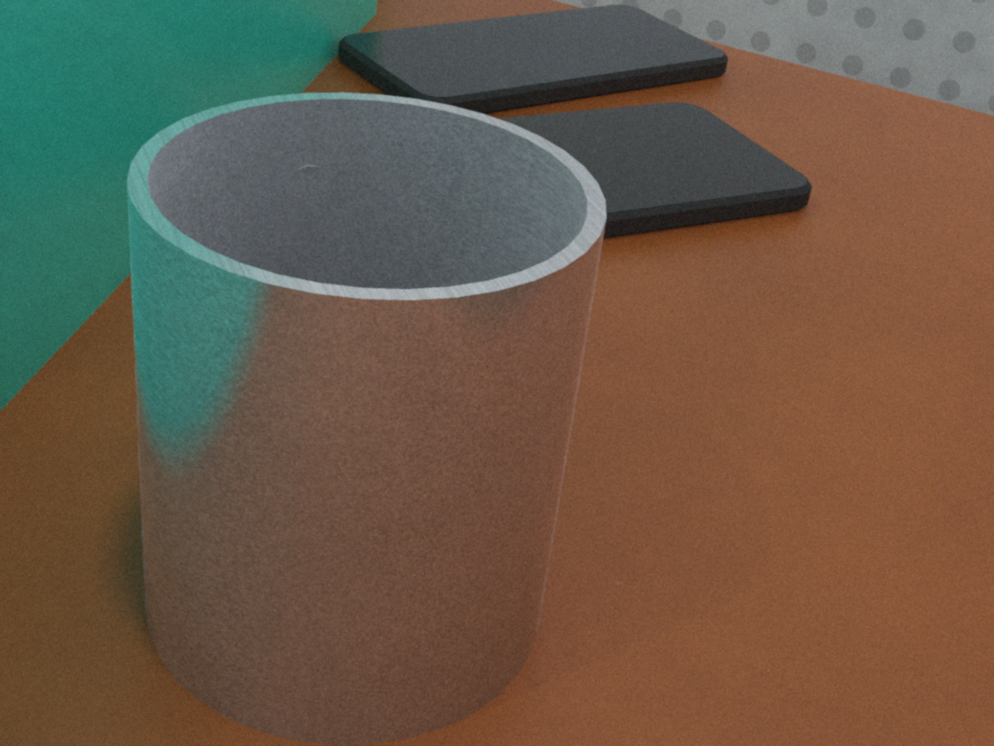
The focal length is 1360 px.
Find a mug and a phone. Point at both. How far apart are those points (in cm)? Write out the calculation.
Mug: at (354, 413), depth: about 19.4 cm
Phone: at (531, 58), depth: about 50.6 cm
Difference in the image plane: about 12.7 cm
Depth difference = 50.6 - 19.4 = 31.2 cm
Total distance = sqrt(difference in the image plane^2 + depth difference^2) = sqrt(12.7^2 + 31.2^2) = 33.7 cm
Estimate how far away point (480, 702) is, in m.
0.240
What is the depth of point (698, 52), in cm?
53.3
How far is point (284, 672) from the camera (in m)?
0.222
